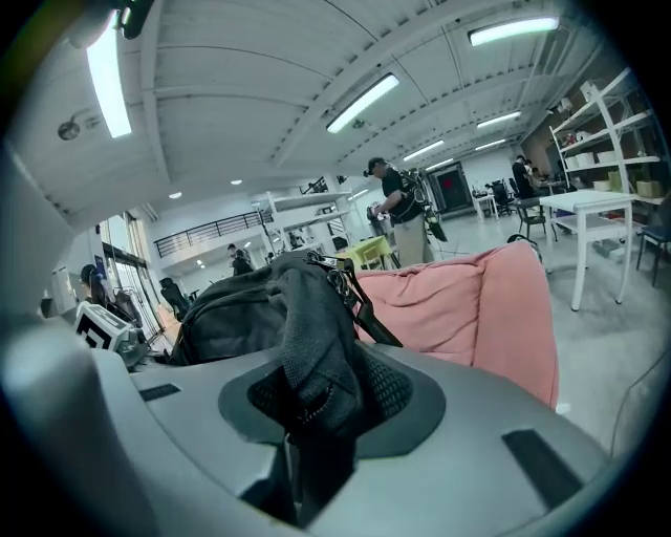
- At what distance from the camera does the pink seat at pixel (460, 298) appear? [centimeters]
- 31 cm
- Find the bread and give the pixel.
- I can't spot any bread.
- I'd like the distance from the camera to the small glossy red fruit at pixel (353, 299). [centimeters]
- I can't answer that: there isn't a small glossy red fruit in the photo.
